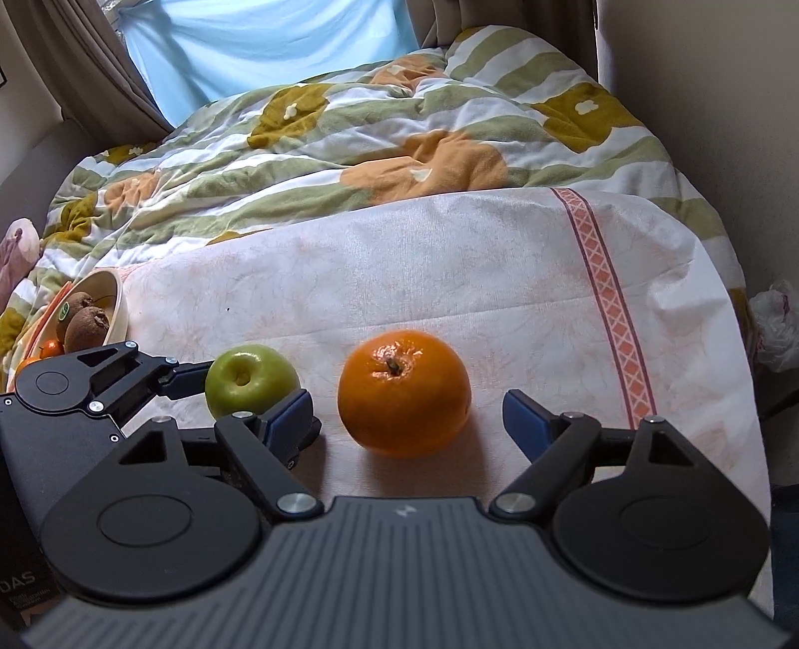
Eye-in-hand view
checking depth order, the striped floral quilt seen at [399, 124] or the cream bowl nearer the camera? The cream bowl.
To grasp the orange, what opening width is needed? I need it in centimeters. Roughly 6.0 centimetres.
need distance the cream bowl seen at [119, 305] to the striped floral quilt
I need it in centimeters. Roughly 59.5 centimetres.
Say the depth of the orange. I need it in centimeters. Roughly 14.8 centimetres.
